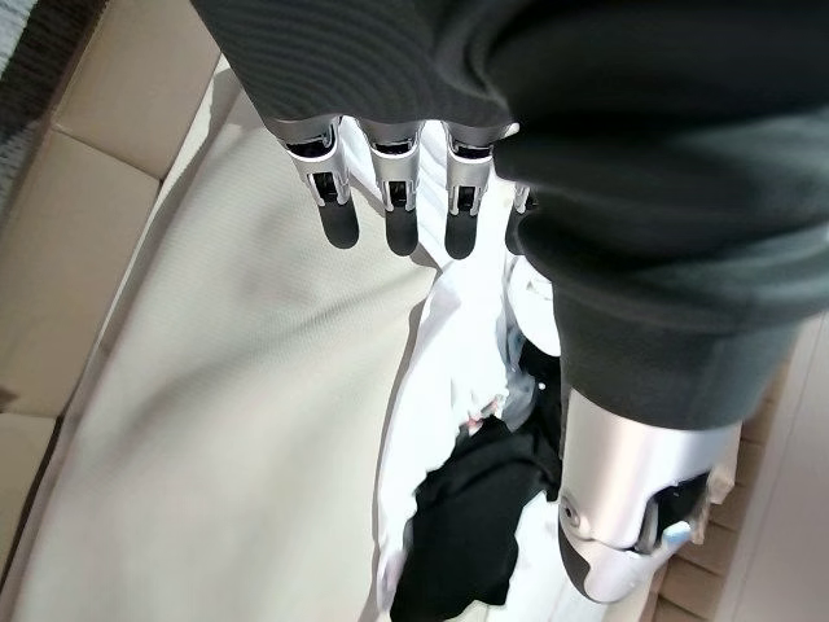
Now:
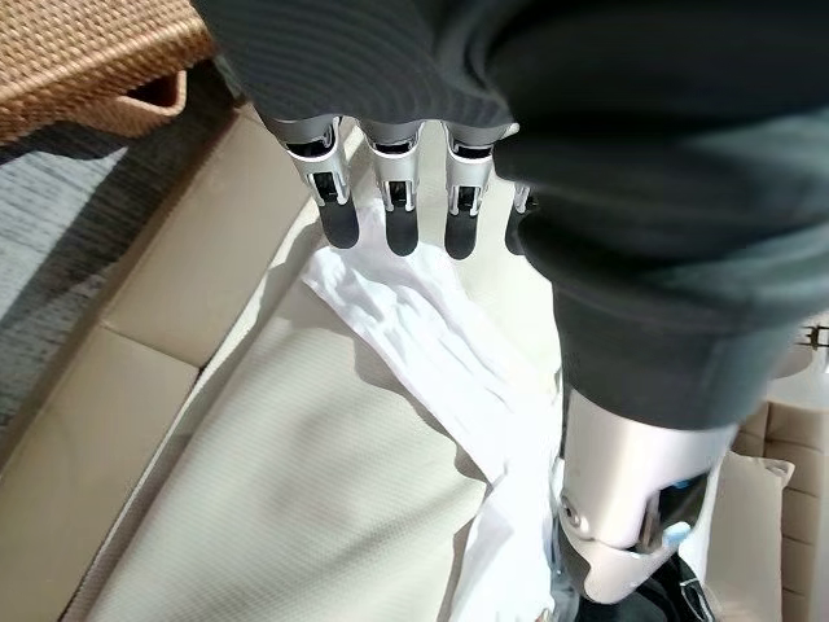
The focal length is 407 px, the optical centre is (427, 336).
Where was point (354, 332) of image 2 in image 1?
hidden
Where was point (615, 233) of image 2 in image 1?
on the gripper
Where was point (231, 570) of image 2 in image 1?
[211, 339]
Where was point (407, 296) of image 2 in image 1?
hidden
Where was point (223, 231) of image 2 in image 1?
[161, 28]
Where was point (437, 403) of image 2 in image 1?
hidden
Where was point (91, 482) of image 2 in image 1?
[78, 278]
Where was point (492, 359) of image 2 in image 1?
hidden
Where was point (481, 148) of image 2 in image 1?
on the gripper
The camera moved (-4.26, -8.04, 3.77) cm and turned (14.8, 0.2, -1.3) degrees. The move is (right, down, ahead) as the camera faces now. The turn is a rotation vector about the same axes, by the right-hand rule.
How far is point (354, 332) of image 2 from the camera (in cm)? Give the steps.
Match in image 1: hidden, so can't triangulate
Depth ≈ 34.1 cm
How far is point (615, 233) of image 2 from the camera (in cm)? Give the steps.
Match in image 1: it moves with the camera, so can't triangulate
Depth ≈ 6.3 cm
